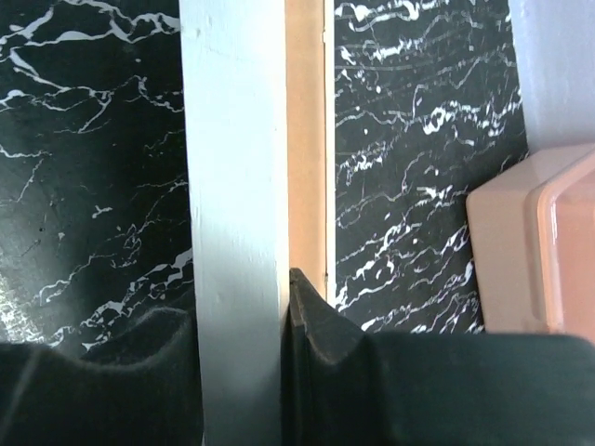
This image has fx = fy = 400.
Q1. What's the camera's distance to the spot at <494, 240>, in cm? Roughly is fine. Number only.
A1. 52

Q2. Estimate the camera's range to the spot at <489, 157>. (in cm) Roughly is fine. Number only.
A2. 57

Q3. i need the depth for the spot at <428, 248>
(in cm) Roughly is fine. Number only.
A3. 53

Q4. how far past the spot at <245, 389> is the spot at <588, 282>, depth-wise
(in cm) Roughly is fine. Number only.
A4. 35

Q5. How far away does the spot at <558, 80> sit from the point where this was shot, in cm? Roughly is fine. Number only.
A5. 57

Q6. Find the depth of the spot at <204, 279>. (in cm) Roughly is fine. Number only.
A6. 9

